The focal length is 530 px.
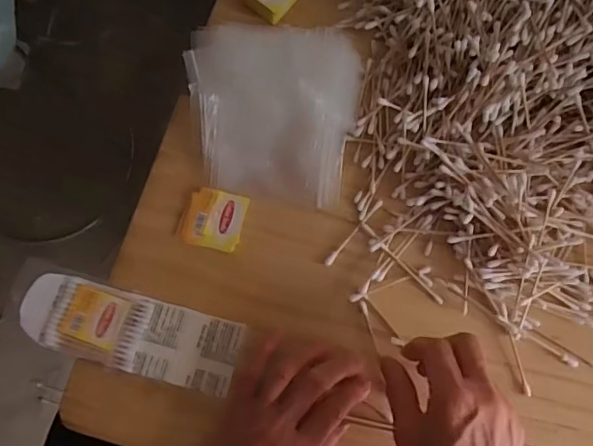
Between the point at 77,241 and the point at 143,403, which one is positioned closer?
the point at 143,403

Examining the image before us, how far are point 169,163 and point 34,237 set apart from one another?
595 millimetres

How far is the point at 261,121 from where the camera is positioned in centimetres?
43.8

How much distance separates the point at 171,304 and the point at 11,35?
383mm

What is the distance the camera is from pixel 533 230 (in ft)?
1.357

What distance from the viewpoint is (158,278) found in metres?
0.431

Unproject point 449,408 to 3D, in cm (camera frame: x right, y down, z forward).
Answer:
(9.2, 11.1, 32.0)

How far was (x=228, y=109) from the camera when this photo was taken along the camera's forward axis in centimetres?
43.7

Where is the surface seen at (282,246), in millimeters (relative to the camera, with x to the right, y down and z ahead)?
(-11, 19, 433)

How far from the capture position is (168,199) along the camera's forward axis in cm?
44.9

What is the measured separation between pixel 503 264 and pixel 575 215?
0.267ft

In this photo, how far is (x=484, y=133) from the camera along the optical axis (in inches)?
17.34

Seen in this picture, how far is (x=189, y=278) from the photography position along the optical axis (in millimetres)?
430

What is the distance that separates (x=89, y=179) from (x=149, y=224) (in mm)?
607

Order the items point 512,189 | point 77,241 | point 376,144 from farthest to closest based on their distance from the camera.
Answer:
point 77,241 → point 376,144 → point 512,189

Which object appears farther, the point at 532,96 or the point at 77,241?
the point at 77,241

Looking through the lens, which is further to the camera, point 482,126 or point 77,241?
point 77,241

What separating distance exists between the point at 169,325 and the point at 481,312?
24.7 cm

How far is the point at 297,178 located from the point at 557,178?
214 mm

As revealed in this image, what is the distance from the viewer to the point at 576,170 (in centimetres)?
43.7

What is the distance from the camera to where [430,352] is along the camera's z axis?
354mm

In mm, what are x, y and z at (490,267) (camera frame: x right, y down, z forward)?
(150, 35, 412)

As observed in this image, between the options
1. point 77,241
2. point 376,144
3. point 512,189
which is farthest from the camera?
point 77,241
